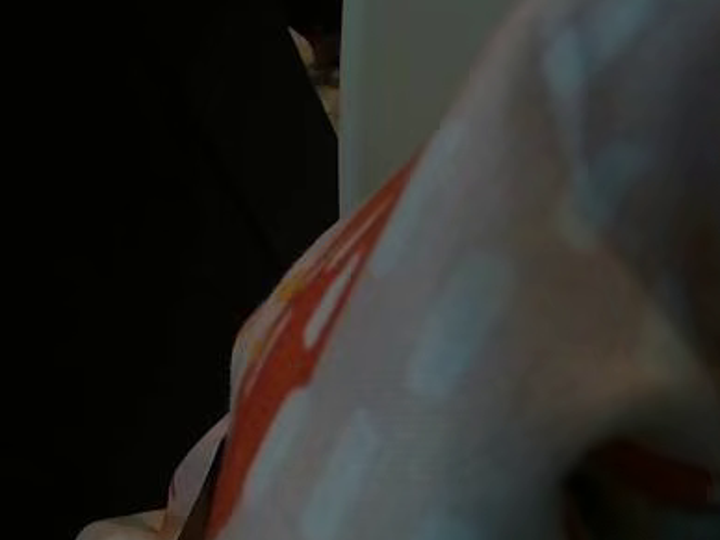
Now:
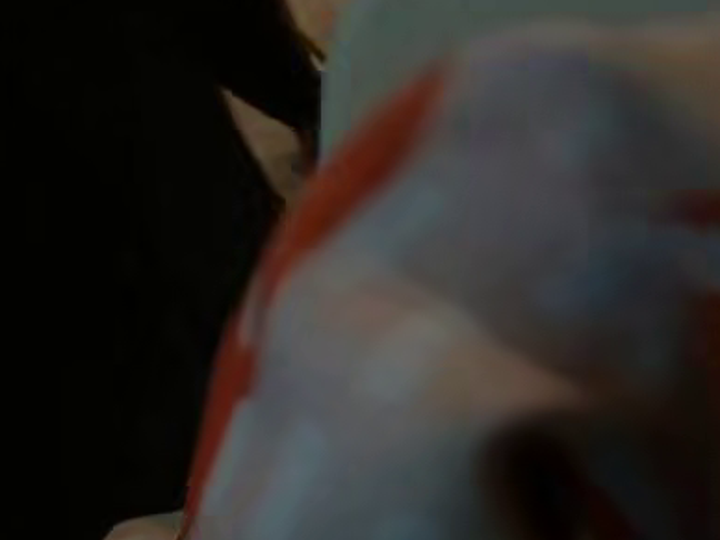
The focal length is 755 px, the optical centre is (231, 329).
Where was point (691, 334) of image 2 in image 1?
on the gripper
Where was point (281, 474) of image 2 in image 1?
moved
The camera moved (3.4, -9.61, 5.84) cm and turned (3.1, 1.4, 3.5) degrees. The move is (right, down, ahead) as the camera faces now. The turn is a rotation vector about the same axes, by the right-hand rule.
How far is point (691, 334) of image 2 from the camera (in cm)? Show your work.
Same point in image 1: it moves with the camera, so can't triangulate
Depth by eye ~ 5.9 cm
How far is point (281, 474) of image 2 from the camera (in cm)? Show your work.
Same point in image 1: it moved, so can't triangulate
Depth by eye ~ 6.7 cm
